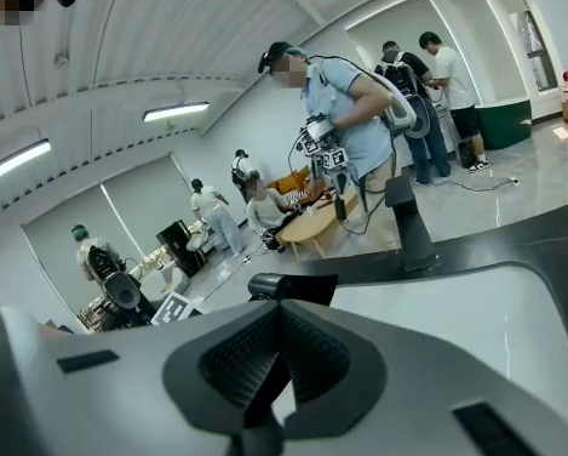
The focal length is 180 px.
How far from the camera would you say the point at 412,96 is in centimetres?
136.6

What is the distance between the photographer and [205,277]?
3026 mm

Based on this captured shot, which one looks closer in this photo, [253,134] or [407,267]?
[407,267]

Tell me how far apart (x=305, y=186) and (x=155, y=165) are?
344.1cm

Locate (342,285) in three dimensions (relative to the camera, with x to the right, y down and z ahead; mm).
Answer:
(136, 137, 413)

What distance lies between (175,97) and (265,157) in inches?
86.46

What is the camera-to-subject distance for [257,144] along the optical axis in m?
3.81

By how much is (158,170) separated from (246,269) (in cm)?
320.2

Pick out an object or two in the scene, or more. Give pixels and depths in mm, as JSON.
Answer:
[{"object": "hair dryer", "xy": [284, 288], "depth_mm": 425}]

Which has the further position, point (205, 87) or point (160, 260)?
point (160, 260)

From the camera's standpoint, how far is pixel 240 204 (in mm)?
5061

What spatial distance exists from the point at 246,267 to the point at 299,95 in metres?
3.17

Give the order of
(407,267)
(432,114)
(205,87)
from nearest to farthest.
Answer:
(407,267), (432,114), (205,87)

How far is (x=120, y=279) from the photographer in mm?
1472

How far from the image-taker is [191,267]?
11.122ft

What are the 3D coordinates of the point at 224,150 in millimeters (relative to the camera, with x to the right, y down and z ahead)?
(-1527, -1957, 4262)

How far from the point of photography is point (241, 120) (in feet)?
11.91

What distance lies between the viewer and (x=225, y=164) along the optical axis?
4.47 metres
